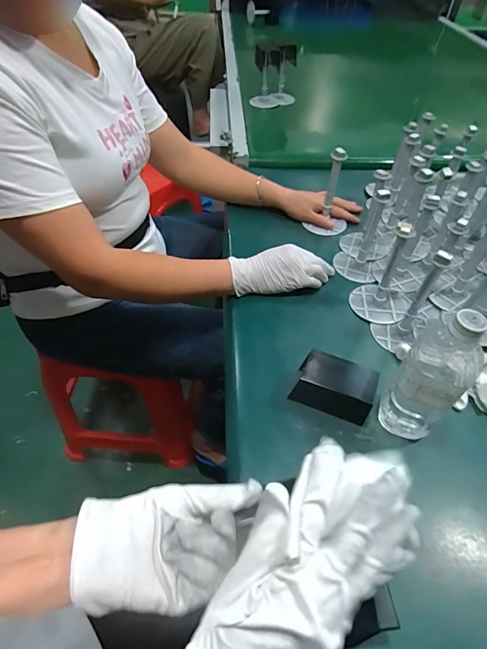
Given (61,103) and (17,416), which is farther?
(17,416)

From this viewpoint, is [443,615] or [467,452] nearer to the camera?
[443,615]

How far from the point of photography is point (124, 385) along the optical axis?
1362 mm

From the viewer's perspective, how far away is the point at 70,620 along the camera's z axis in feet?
1.338

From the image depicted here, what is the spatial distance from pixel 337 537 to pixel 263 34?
258.2 centimetres

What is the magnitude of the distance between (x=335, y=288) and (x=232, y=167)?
0.379 m

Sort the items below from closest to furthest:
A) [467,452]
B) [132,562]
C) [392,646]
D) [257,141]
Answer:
[132,562] < [392,646] < [467,452] < [257,141]

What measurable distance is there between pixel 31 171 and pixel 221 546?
488 millimetres

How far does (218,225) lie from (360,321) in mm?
471

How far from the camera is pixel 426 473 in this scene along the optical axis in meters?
0.474

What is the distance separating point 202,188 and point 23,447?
995 millimetres

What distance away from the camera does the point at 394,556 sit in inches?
10.94

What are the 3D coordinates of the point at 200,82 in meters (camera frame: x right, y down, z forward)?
(-0.200, -1.116, 1.772)

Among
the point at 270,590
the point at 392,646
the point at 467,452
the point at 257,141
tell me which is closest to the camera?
the point at 270,590

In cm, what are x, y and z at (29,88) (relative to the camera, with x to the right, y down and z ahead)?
(-26.6, -29.3, 47.8)

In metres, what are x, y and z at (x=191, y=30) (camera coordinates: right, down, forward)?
(-0.214, -1.225, 1.599)

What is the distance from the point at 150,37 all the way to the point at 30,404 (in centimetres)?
152.0

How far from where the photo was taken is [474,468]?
0.485 metres

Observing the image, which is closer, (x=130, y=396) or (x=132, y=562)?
(x=132, y=562)

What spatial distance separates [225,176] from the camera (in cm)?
85.6

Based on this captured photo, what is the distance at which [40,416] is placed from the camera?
1.268 meters

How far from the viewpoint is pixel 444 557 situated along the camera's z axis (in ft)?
1.378

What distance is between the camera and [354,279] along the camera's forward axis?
0.707 meters
